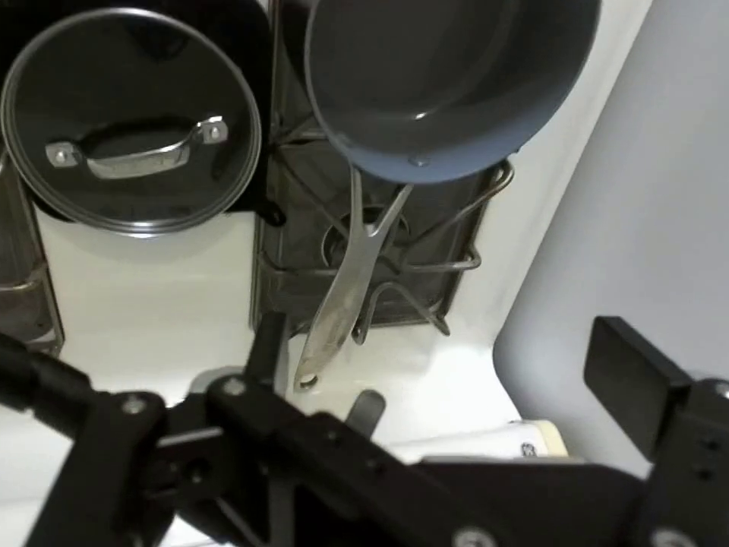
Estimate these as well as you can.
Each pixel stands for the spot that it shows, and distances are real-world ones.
(1) If I drew a straight line from the spot at (322, 390) to the spot at (169, 61), how long would it be? Round it.
Solution: Approximately 0.41 m.
(2) quick q: the spot at (447, 291) farther from cam than the spot at (169, 61)?
Solution: yes
(3) How far is the spot at (322, 390) from where the picture was taken? Round it.
Solution: Maybe 0.66 m.
(4) Work out whether the spot at (582, 143) or the spot at (74, 456) is the more distant one.
Solution: The spot at (582, 143) is the more distant one.
(5) How far from the camera would you say the spot at (7, 309) is? Round it.
Solution: Around 0.47 m.
(6) What's the z-distance of the spot at (329, 403) from the camera? Round it.
Solution: Its depth is about 0.67 m.
(7) Between the spot at (582, 143) and the spot at (7, 309), what's the distance? Round it.
Solution: ~0.53 m
(8) Any idea how far the spot at (74, 456) is from the spot at (447, 291)? Round it.
Solution: About 0.53 m apart.
